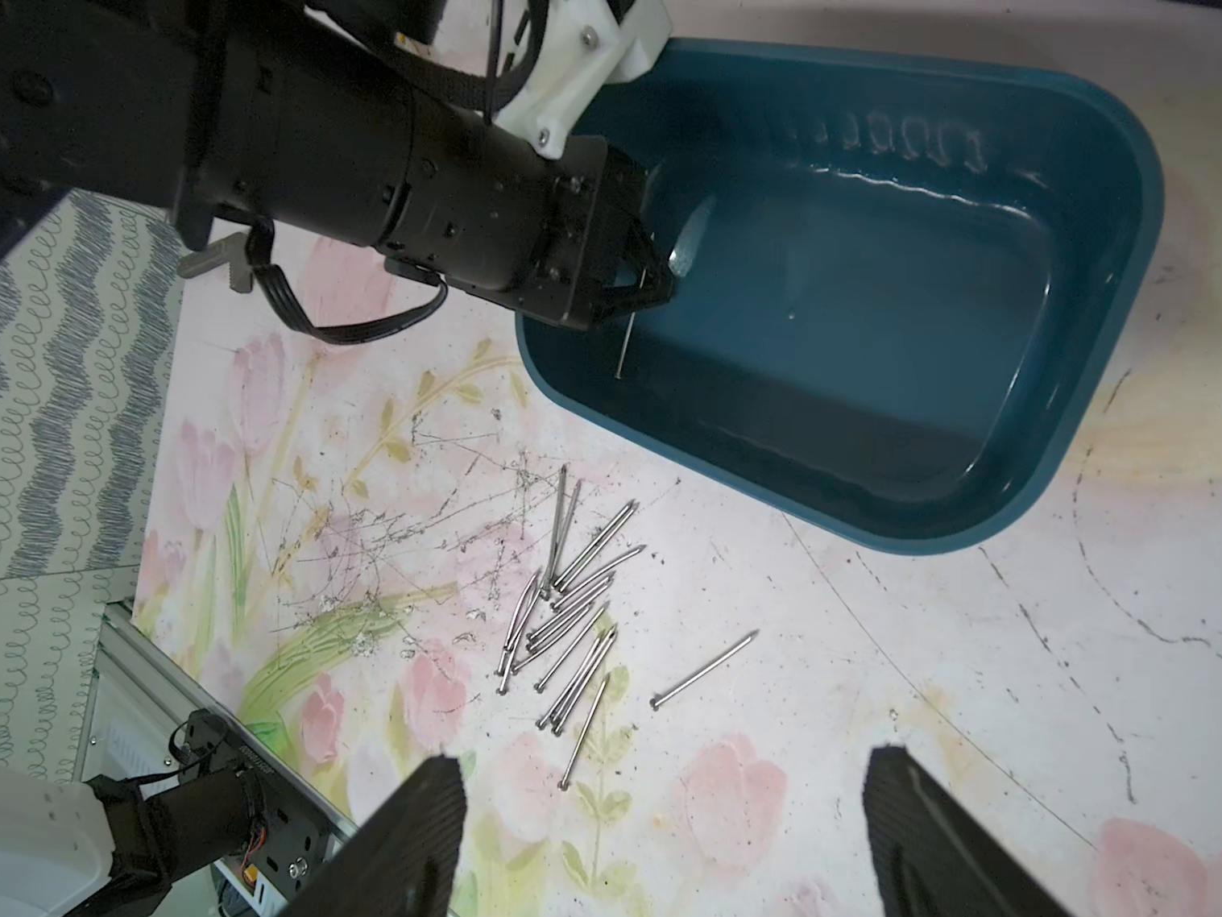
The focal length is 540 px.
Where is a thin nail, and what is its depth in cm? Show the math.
Position in the image: (739, 646)
Edge pixels: (650, 706), (756, 631)
Span in the image = √((756 - 650)² + (706 - 631)²) = 130 px
Real span ≈ 7.6 cm
Depth = focal length · real span / span in the image = 540 · 7.6 / 130 = 31.6 cm
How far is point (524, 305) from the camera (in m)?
0.22
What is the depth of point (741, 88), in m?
0.25
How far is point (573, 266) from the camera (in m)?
0.21
